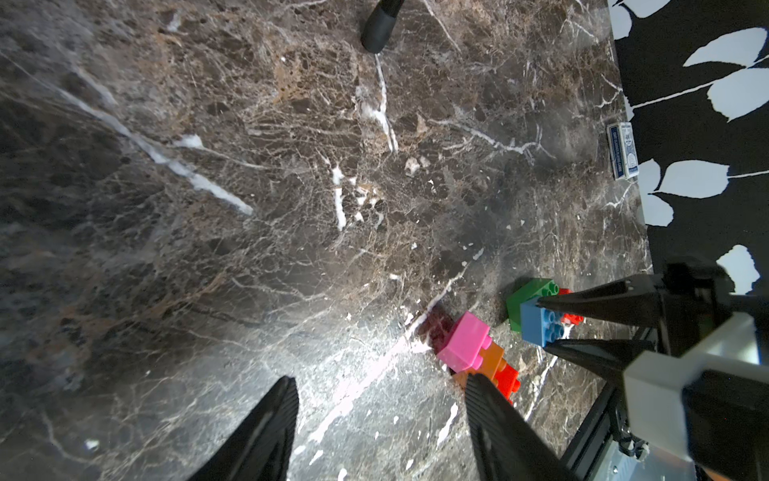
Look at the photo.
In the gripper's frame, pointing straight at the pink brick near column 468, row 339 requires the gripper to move down.
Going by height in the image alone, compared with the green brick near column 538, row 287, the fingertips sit lower.
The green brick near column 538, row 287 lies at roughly 10.8in from the camera.
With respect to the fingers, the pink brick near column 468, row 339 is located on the right.
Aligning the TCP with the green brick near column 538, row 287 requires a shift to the right.
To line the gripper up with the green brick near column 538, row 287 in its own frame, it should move 6.4in right and 3.2in down.
